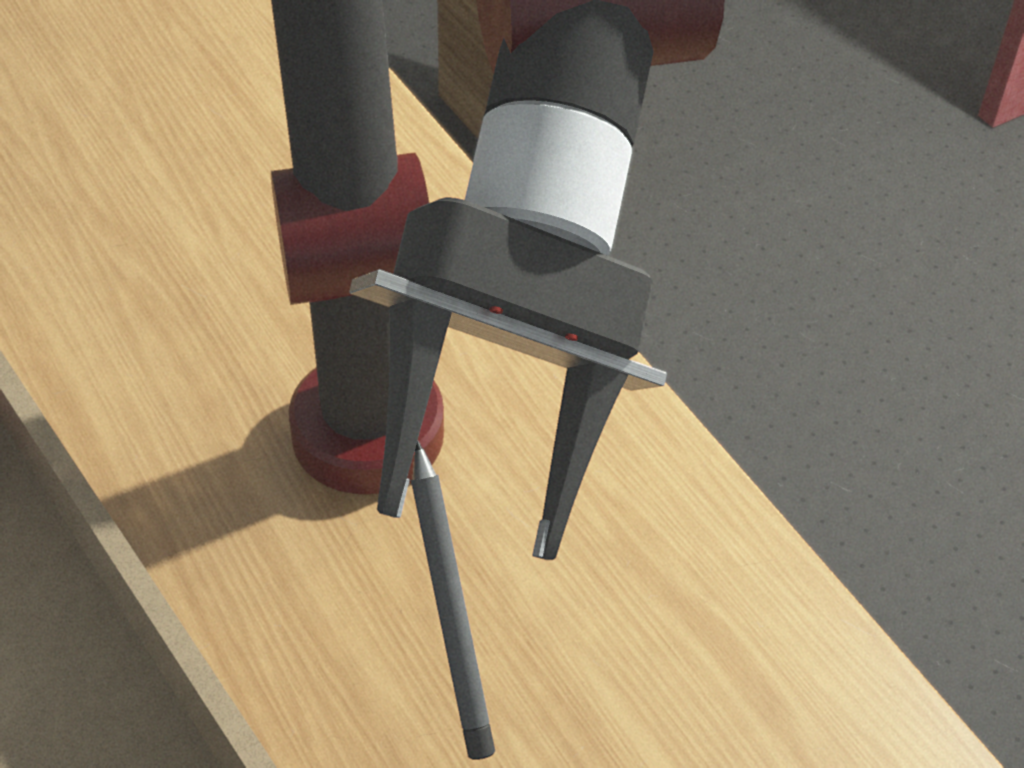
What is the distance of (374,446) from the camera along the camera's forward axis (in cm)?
102.6

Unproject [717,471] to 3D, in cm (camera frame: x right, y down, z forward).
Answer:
(14.0, 6.0, 106.3)

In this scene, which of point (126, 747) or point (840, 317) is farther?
point (840, 317)

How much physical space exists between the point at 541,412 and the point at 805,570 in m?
0.21

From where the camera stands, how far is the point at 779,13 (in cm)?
245.3

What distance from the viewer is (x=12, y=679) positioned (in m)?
0.94

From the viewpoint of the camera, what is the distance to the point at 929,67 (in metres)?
2.37

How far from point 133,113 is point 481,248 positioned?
80.1 cm

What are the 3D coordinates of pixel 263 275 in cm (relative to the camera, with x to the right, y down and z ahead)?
(-18.8, -8.2, 117.6)

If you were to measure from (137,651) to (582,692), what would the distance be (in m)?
0.27

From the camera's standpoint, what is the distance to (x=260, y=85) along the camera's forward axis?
1.32m

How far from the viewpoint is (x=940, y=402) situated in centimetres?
193.1

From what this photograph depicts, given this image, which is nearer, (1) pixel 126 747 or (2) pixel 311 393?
(1) pixel 126 747

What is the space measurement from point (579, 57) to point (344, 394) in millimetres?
443

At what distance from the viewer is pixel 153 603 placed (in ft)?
2.94

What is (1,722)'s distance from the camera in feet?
3.03

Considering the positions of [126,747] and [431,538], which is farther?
[126,747]
